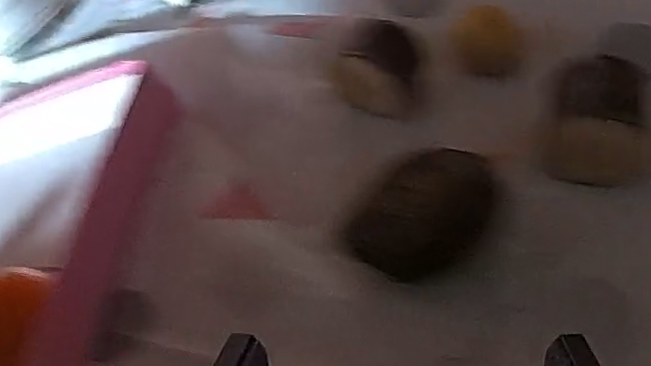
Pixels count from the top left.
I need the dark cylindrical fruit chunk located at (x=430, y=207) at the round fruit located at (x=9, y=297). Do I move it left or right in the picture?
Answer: Left.
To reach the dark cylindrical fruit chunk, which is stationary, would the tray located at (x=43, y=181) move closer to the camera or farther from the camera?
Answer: Closer.
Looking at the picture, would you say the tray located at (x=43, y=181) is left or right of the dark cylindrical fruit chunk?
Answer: Left.
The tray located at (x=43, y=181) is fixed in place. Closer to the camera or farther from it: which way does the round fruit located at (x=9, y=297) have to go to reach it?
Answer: Farther.
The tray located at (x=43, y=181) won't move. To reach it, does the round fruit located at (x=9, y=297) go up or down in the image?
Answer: Up.
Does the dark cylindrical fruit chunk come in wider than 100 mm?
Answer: No.
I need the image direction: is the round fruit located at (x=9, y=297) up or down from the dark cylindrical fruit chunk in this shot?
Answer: Down.
